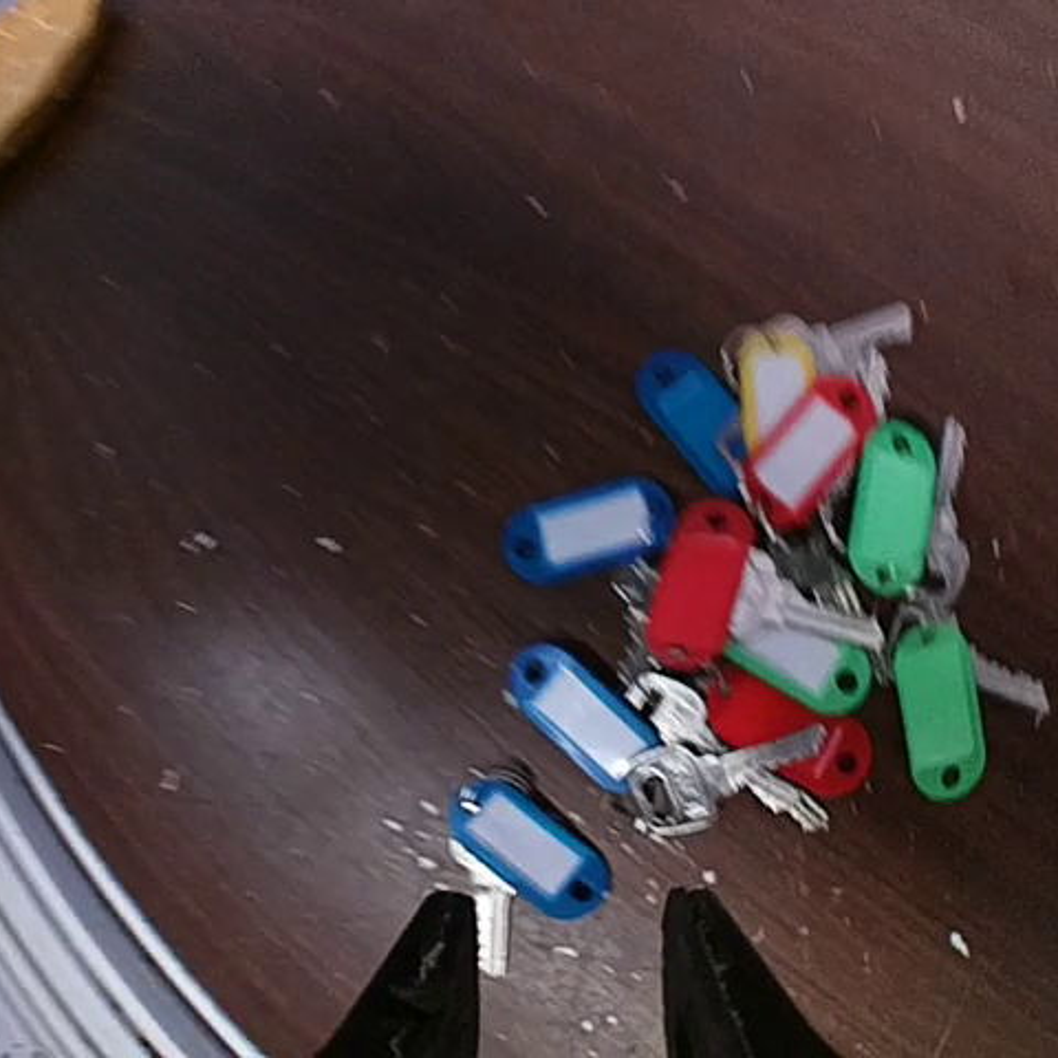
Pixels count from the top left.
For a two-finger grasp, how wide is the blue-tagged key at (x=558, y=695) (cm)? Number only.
2.0
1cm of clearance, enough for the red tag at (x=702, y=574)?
No
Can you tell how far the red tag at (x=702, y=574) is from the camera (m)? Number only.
0.193
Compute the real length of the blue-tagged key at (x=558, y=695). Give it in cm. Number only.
4.2
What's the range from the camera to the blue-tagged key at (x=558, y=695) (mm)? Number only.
198
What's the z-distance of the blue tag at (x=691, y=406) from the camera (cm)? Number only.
21.0
